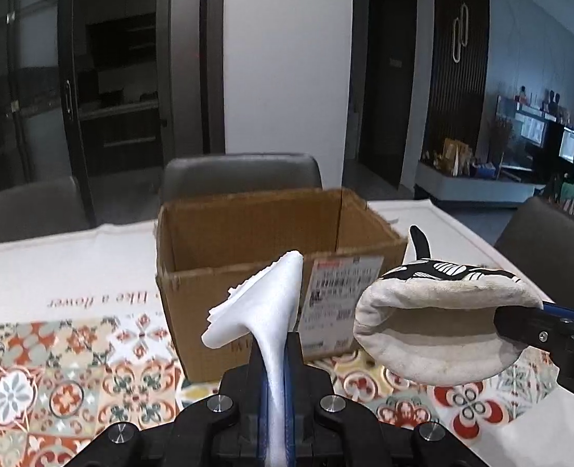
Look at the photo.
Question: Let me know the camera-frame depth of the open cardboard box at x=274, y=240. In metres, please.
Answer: 0.42

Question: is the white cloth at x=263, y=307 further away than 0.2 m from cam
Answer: no

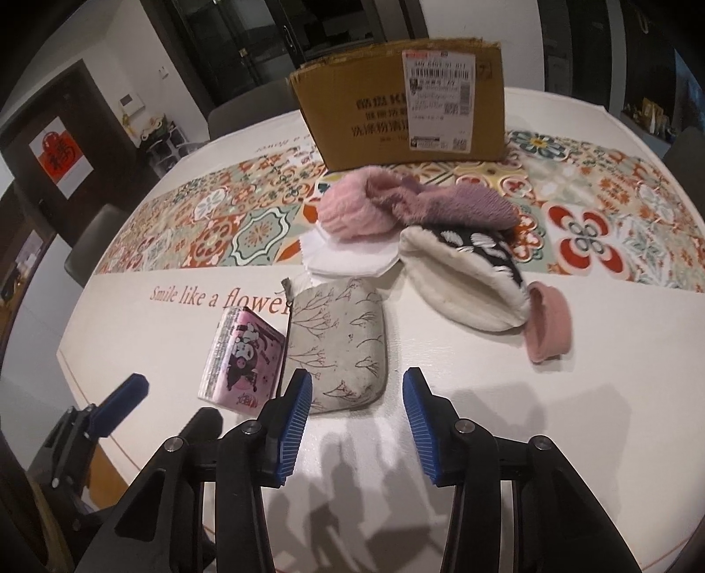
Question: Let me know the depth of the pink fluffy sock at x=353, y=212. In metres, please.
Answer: 0.20

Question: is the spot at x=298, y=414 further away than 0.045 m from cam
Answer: yes

